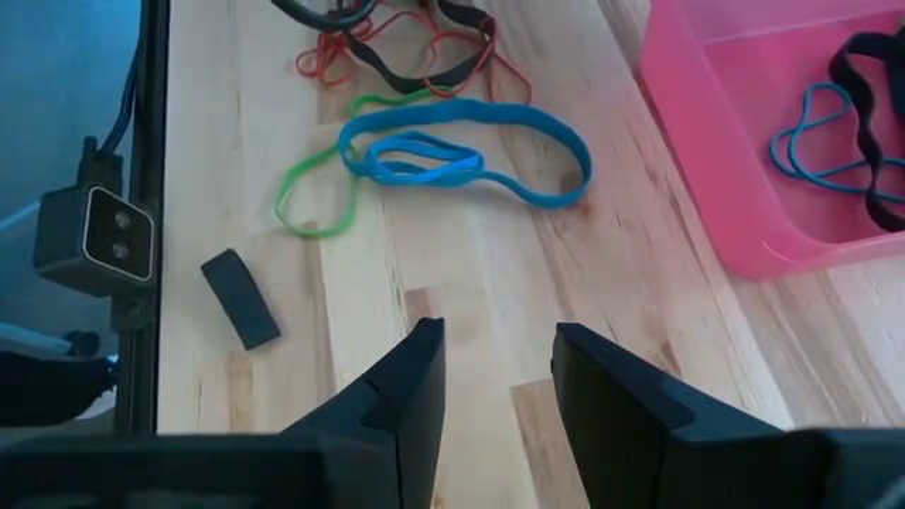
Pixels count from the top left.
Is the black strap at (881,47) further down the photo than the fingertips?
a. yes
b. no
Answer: b
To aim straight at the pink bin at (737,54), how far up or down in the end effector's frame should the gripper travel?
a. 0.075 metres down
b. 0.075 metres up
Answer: b
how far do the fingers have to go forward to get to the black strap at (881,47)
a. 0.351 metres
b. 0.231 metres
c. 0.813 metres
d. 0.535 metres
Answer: b
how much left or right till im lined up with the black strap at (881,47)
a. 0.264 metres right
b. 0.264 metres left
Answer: a
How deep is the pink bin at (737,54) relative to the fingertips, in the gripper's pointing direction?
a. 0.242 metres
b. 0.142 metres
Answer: a
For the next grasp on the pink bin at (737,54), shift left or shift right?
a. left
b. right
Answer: b
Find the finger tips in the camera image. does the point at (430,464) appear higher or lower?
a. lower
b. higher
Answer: a
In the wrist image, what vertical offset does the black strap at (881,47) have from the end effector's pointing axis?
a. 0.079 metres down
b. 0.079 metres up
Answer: b
